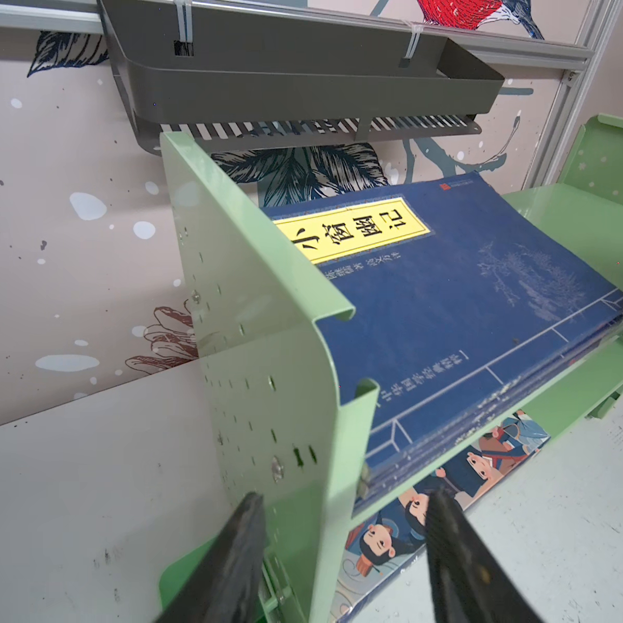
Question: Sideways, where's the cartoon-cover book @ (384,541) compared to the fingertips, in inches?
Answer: Right 1.2 in.

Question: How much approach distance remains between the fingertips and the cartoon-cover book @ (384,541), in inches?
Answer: 3.3 in.

